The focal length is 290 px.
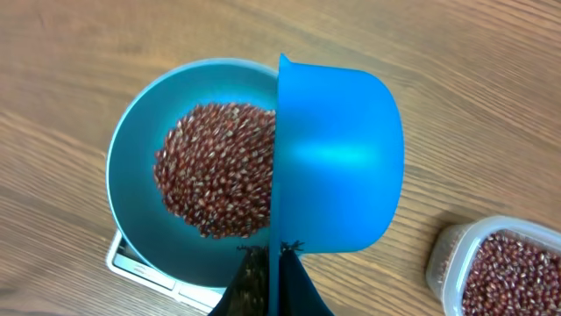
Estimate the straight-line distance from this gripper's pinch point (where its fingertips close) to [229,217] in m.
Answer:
0.164

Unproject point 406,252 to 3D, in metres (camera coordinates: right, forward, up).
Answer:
(0.142, 0.313, -0.106)

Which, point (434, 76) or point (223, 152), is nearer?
point (223, 152)

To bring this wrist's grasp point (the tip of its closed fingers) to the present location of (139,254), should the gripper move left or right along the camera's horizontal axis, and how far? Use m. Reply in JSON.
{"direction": "left", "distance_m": 0.097}

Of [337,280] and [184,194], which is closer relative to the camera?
[184,194]

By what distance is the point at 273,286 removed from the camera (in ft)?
0.220

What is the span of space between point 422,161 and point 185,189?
0.254 m

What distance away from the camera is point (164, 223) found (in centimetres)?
23.8

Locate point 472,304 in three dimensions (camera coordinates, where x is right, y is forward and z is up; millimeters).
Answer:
(194, 282, -148)

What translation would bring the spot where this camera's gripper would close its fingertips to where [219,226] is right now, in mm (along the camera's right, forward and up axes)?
(-51, 156, -26)

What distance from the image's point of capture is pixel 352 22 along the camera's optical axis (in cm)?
32.2

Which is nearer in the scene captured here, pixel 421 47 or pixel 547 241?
pixel 547 241

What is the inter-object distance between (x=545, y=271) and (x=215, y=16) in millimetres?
428

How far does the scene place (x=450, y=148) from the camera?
1.055ft

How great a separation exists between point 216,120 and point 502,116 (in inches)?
12.76

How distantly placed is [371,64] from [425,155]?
0.120 meters

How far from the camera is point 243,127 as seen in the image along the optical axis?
0.842 ft

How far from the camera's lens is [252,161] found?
25.7 cm

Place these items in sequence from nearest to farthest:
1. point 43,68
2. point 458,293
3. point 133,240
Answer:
point 133,240 → point 458,293 → point 43,68

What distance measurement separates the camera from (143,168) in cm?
23.5

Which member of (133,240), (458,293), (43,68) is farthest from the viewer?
(43,68)

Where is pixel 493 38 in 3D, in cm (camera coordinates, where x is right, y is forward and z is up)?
(25.4, 33.1, 13.9)

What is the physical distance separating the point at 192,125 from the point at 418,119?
24.5 centimetres

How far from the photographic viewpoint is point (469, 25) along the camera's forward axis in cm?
33.0

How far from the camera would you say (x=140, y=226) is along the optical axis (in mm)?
215

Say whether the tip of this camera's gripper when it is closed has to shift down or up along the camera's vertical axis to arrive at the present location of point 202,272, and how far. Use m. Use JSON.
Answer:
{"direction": "down", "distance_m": 0.052}

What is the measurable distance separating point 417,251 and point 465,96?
185 mm
